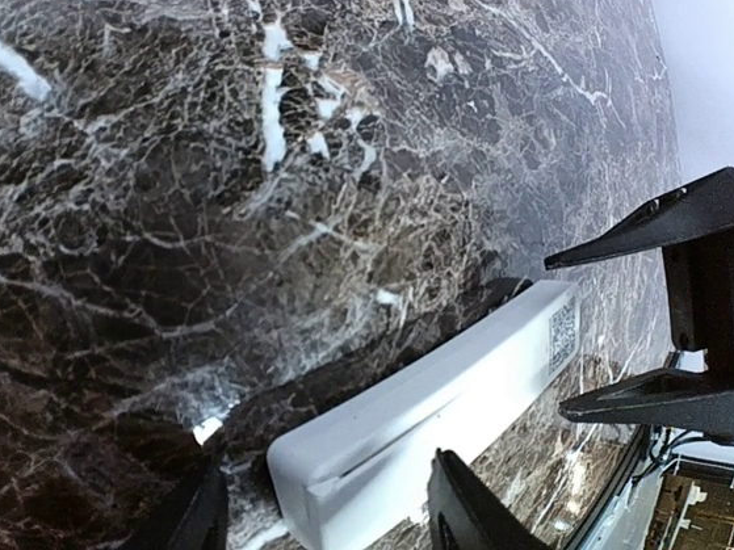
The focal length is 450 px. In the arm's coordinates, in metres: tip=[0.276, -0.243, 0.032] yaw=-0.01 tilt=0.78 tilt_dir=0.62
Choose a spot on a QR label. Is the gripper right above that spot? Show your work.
QR label: pixel (563, 320)
Where the gripper would land: (329, 475)
Offset right in the image ≈ 0.121 m
Offset up in the image ≈ 0.018 m
Image right, in the arm's axes = (cos(yaw), sin(yaw)) = (cos(-0.01), sin(-0.01)) = (1.000, -0.010)
Image up, in the arm's axes = (-sin(yaw), cos(yaw)) = (0.010, 1.000)
Move = offset right * image right + offset up * image up = 0.121 * (1.000, -0.010) + 0.018 * (0.010, 1.000) = (0.121, 0.017) m
Target = tip + move = (0.276, -0.243) + (0.121, 0.017) = (0.397, -0.226) m
Length of the move = sqrt(0.121^2 + 0.017^2) = 0.122 m
Lined up (within 0.02 m)? 0.122 >= 0.02, so no
